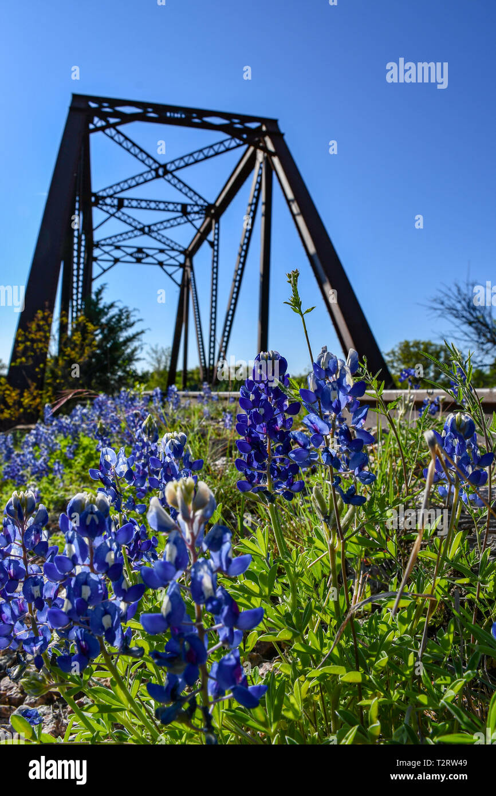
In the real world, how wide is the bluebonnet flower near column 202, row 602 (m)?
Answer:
0.062
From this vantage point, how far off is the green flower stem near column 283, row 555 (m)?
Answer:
0.404
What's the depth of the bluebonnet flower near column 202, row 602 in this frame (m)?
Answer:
0.282
